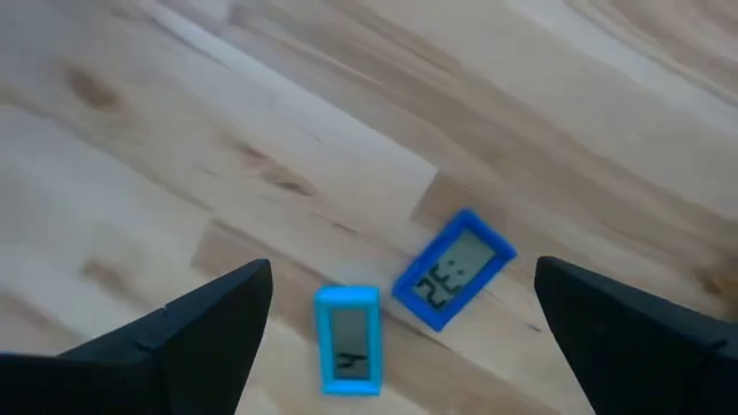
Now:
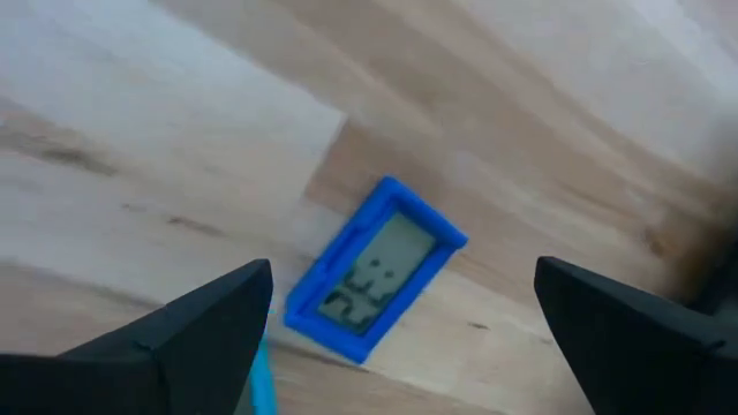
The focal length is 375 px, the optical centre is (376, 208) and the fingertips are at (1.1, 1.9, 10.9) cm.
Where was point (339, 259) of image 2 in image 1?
[428, 258]
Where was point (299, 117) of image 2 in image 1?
[409, 169]
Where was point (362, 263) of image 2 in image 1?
[442, 262]
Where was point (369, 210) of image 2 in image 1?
[449, 228]
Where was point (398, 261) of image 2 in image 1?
[467, 264]
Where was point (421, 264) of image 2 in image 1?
[483, 268]
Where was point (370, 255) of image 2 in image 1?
[448, 257]
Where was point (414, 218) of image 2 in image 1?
[479, 236]
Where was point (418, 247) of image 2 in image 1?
[482, 256]
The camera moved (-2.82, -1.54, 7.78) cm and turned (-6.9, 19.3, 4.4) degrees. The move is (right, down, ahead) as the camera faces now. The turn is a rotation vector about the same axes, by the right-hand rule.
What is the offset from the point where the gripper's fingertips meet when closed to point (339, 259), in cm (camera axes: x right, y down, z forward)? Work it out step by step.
Same point in image 1: (428, 258)
Lens distortion: small
Without the rotation = (428, 258) rotated by (6.9, -19.3, -4.4) degrees = (302, 213)
Disparity in y = 213 − 259 = -46 px
Pixels from centre = 213 − 208 = 5 px
Depth = (focal length × move down − pixels from centre × move ahead) ÷ disparity = (375 × (-1.54) − 5 × 7.78) ÷ (-46) = (-577.5 − 38.9) ÷ (-46) = -616.4 ÷ (-46) = 13.4 cm
Right of the camera = (x − centre x) × depth ÷ focal length = (339 − 376) × 13.4 ÷ 375 = -1.3 cm
Down from the camera = (y − centre y) × depth ÷ focal length = (259 − 208) × 13.4 ÷ 375 = 1.8 cm
From the fingertips = (right, down, depth) − fingertips = (-1.3, 1.8, 13.4) − (1.1, 1.9, 10.9) = (-2.4, -0.1, 2.5) cm
Would closing now pinch that exact spot? no
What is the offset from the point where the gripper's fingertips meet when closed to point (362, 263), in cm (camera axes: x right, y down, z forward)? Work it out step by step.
Same point in image 1: (442, 262)
Lens distortion: small
Without the rotation = (442, 262) rotated by (6.9, -19.3, -4.4) degrees = (317, 216)
Disparity in y = 216 − 263 = -47 px
Pixels from centre = 216 − 208 = 8 px
Depth = (focal length × move down − pixels from centre × move ahead) ÷ disparity = (375 × (-1.54) − 8 × 7.78) ÷ (-47) = (-577.5 − 62.24) ÷ (-47) = -639.74 ÷ (-47) = 13.6 cm
Right of the camera = (x − centre x) × depth ÷ focal length = (362 − 376) × 13.6 ÷ 375 = -0.5 cm
Down from the camera = (y − centre y) × depth ÷ focal length = (263 − 208) × 13.6 ÷ 375 = 2.0 cm
From the fingertips = (right, down, depth) − fingertips = (-0.5, 2.0, 13.6) − (1.1, 1.9, 10.9) = (-1.6, 0.1, 2.7) cm
Would closing now pinch that exact spot? no
